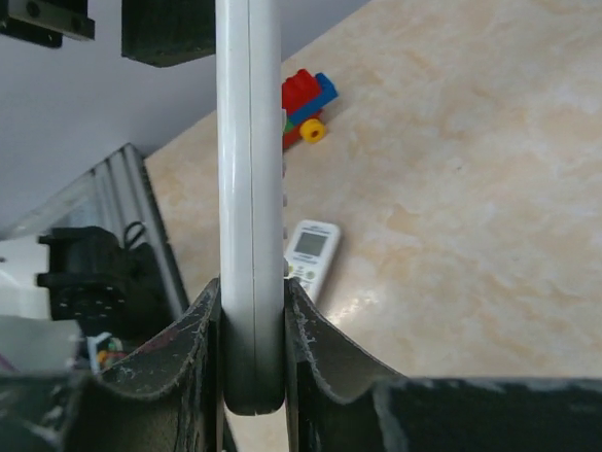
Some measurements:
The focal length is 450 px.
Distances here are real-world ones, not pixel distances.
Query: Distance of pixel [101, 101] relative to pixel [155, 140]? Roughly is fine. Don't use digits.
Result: one hundred eight millimetres
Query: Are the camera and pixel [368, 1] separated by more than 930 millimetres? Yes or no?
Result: no
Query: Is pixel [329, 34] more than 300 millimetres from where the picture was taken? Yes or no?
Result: yes
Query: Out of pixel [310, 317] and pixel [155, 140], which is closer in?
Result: pixel [310, 317]
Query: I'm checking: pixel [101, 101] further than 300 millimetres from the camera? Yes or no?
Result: yes
